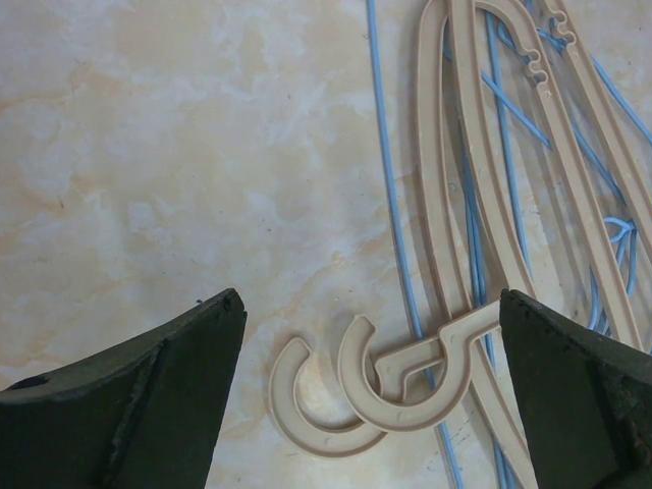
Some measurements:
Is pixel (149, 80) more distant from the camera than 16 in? no
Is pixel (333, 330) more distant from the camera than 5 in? yes
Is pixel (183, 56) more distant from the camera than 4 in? yes
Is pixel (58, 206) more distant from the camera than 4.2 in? yes
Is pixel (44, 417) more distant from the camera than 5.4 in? no
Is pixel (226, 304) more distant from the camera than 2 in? yes
